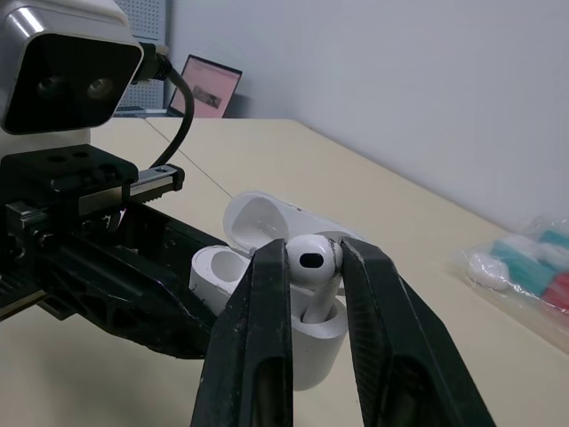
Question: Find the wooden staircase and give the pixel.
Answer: The camera can't see the wooden staircase from here.

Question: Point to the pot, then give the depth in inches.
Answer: I don't see any pot in this image.

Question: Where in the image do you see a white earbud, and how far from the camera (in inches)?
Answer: 313,260, 3.6 inches

